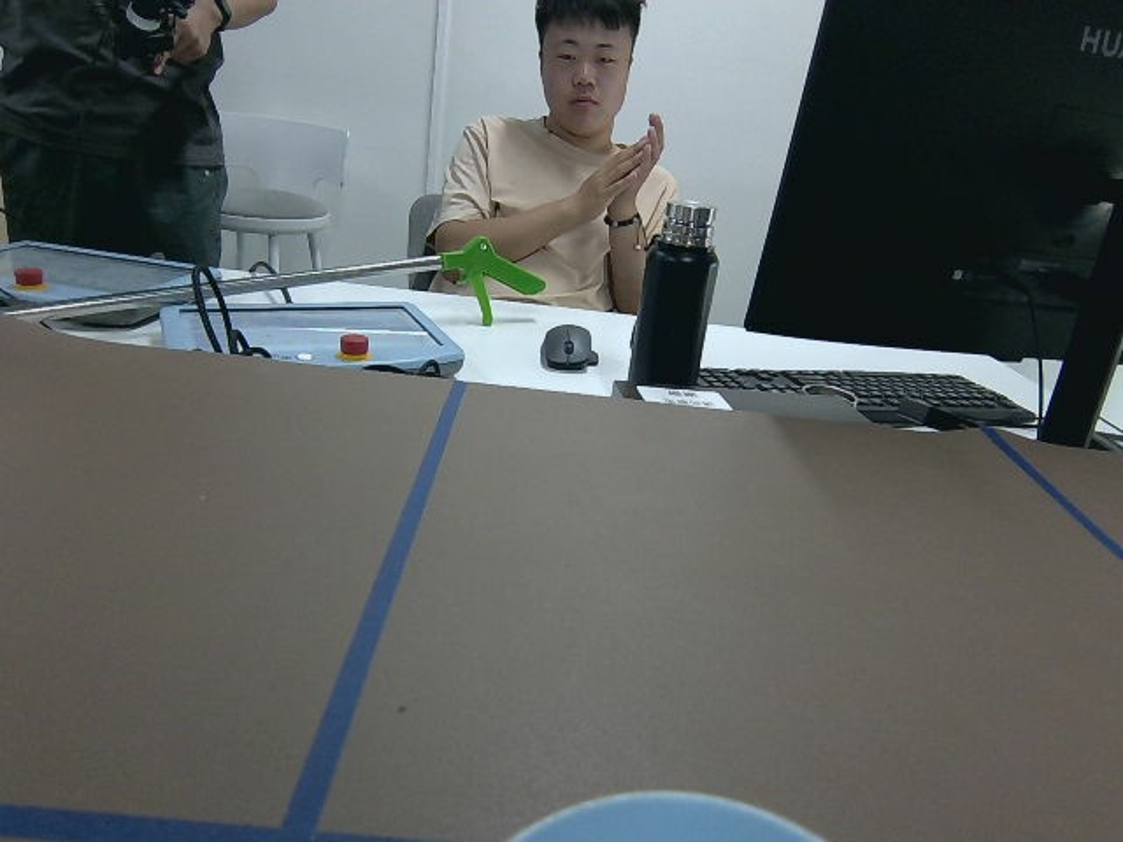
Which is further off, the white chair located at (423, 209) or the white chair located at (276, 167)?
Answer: The white chair located at (276, 167) is farther.
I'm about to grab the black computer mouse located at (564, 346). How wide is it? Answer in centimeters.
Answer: The black computer mouse located at (564, 346): about 6.1 cm.
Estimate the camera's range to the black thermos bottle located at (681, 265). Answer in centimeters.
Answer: It's roughly 75.4 cm from the lens.
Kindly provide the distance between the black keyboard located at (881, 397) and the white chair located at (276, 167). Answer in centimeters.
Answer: About 180.1 cm apart.
